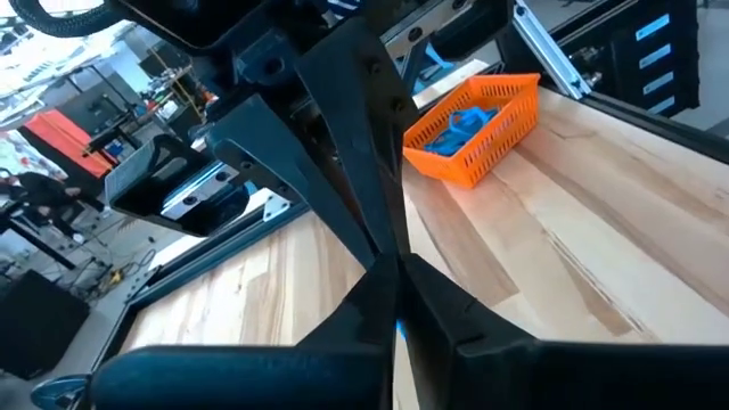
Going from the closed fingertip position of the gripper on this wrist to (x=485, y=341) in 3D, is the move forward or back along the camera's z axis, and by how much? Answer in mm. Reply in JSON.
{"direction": "back", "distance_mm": 51}

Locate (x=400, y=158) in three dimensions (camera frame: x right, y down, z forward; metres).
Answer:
(0.013, -0.019, 0.144)

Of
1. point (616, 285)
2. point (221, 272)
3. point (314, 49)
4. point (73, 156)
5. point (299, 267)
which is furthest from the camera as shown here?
point (73, 156)

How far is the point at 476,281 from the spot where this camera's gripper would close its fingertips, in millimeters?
230

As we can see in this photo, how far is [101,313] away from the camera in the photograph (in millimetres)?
3099

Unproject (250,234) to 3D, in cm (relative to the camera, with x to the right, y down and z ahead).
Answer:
(-18.5, 4.1, 58.5)

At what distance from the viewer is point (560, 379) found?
3.6 centimetres

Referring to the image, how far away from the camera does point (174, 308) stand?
569mm

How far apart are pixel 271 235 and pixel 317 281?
176mm

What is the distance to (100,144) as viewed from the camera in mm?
4492

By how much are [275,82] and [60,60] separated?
568.1 cm

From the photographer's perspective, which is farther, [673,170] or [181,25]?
[673,170]

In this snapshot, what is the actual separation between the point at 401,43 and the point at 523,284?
22.4cm

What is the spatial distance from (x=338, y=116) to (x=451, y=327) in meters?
0.083

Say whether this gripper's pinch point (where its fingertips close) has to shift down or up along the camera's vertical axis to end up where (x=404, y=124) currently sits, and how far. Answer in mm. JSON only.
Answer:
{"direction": "up", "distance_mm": 55}

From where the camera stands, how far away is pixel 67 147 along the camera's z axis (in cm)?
427.1

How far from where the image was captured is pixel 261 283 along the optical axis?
493mm

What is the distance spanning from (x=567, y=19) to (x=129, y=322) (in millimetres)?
827

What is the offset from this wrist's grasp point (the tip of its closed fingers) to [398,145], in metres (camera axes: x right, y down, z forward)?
(0.002, -0.044, 0.037)

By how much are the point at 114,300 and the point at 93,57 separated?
3.144 m

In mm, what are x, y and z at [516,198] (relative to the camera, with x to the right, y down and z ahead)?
(149, -9, 366)

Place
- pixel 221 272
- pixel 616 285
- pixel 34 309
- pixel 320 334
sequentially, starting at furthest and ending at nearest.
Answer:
1. pixel 34 309
2. pixel 221 272
3. pixel 616 285
4. pixel 320 334

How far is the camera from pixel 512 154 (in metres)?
0.420

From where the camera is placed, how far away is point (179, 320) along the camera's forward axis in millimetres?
531

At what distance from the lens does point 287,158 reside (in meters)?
0.129

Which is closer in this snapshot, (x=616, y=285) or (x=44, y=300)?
(x=616, y=285)

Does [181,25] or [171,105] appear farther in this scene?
[171,105]
